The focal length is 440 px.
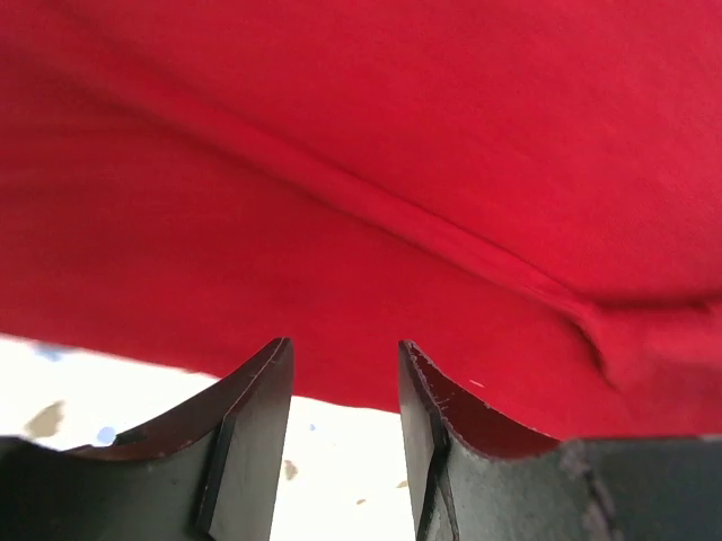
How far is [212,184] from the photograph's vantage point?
0.18 metres

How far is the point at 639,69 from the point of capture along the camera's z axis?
232 mm

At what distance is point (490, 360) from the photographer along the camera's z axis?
0.27 metres

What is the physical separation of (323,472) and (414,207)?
0.542ft

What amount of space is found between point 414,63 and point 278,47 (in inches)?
2.33

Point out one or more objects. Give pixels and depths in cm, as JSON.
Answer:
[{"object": "red cloth", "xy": [361, 169], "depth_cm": 20.2}]

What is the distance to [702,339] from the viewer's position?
31.8 centimetres

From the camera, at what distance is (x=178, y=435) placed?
71 millimetres

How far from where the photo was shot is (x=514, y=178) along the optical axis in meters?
0.23

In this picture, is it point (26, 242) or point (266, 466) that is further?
point (26, 242)

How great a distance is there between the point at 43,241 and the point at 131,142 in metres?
0.05

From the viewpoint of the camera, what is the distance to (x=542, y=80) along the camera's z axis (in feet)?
0.70

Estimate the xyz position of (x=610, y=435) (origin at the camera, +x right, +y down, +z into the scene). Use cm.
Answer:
(19.1, 12.7, 34.3)

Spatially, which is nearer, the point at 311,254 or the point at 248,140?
the point at 248,140

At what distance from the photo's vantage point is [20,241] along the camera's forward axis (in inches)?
6.59

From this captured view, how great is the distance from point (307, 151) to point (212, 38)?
0.06m

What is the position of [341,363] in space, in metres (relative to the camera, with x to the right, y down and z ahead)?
(-0.014, 0.047, 0.233)

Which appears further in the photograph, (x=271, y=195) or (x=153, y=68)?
(x=271, y=195)
